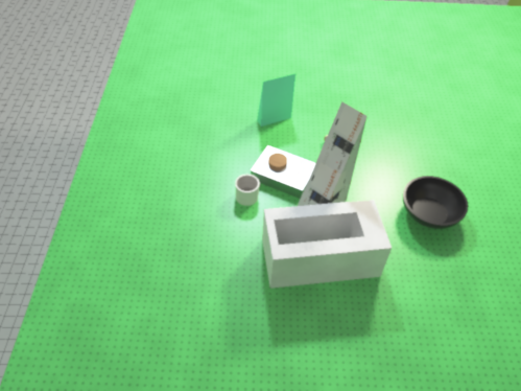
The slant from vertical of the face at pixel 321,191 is 24°.
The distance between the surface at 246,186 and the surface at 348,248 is 20.3 cm.
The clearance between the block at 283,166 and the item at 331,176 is 0.8 cm.
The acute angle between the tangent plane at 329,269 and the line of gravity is 0°.
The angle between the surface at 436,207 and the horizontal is 1°.
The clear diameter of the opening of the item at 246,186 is 3.1 cm.
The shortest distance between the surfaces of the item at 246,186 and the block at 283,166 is 1.6 cm.
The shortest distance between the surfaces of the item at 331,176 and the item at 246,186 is 5.7 cm.
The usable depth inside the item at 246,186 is 2.7 cm.
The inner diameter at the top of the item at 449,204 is 8.4 cm.
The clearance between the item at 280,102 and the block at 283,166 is 6.7 cm.
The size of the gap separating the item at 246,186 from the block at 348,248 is 6.1 cm.
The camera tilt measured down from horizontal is 50°.
